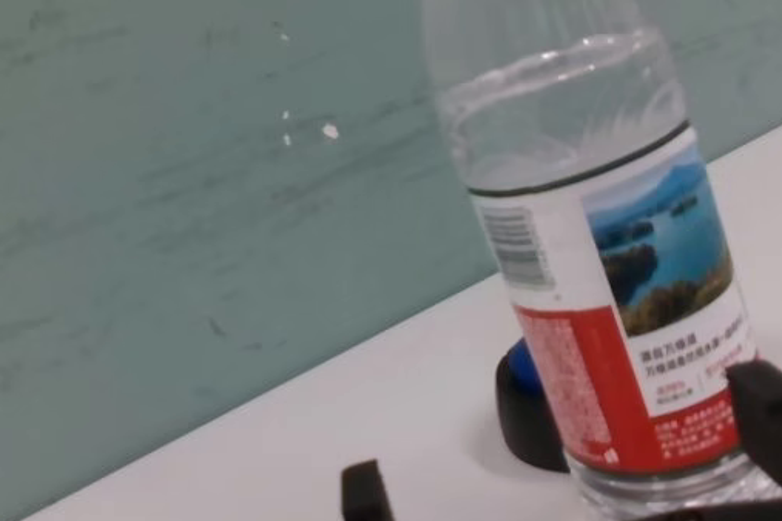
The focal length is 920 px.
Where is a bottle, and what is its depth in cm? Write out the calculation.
Position in the image: (571, 139)
Endpoints: (484, 226), (700, 159)
Apparent size = √((700 - 484)² + (226 - 159)²) = 226 px
True size ≈ 5.9 cm
Distance = focal length · true size / apparent size = 920 · 5.9 / 226 = 24.0 cm
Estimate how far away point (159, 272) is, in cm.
50.4
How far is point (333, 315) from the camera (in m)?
0.55
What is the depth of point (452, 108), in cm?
25.3
